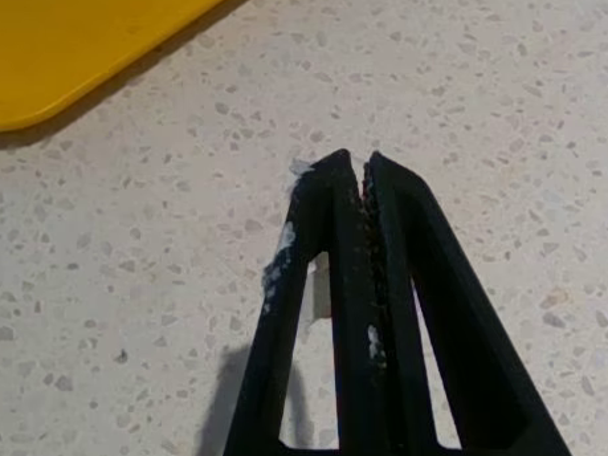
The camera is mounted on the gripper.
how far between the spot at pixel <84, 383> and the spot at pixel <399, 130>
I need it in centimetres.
They're about 11.5 cm apart.

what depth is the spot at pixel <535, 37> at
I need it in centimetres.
That's 27.2 cm.

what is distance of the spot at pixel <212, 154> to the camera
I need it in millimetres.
Maybe 249 mm.

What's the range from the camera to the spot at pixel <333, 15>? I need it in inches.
10.8 in, roughly.

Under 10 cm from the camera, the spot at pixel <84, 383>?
no

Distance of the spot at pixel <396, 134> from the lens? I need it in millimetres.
Depth: 254 mm.

